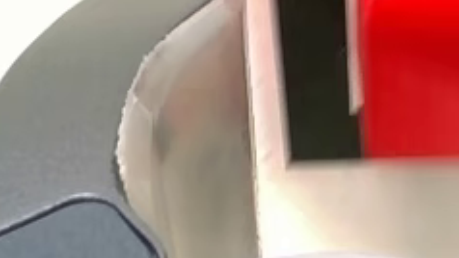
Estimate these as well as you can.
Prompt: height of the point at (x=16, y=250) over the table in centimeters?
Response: 11.7

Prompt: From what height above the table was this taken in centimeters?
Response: 16.6

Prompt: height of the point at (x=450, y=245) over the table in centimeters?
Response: 0.0

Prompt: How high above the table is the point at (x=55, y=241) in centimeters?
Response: 11.6

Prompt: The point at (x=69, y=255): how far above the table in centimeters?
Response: 11.7

